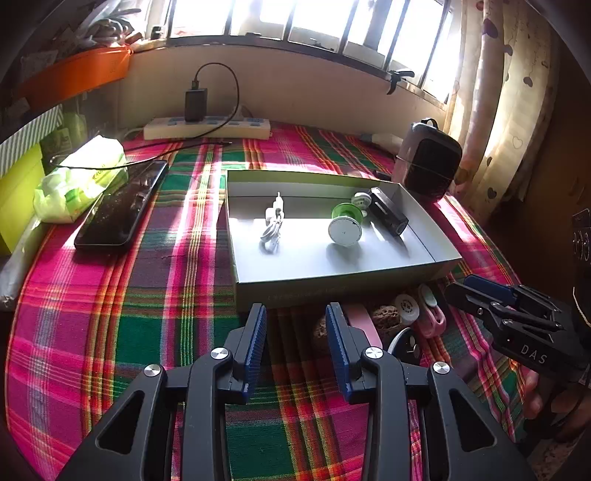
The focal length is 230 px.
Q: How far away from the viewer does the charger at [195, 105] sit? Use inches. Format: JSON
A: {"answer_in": 13}
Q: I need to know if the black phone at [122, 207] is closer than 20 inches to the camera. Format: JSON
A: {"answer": true}
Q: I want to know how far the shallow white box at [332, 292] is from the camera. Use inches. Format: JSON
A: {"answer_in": 7}
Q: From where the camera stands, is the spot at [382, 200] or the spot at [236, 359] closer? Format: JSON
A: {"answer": "spot at [236, 359]"}
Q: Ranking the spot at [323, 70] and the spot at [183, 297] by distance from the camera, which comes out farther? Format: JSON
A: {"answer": "spot at [323, 70]"}
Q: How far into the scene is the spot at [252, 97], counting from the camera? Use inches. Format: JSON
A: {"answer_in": 18}
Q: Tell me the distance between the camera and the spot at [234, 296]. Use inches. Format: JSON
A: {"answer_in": 6}
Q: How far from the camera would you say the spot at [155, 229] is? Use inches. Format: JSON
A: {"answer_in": 8}
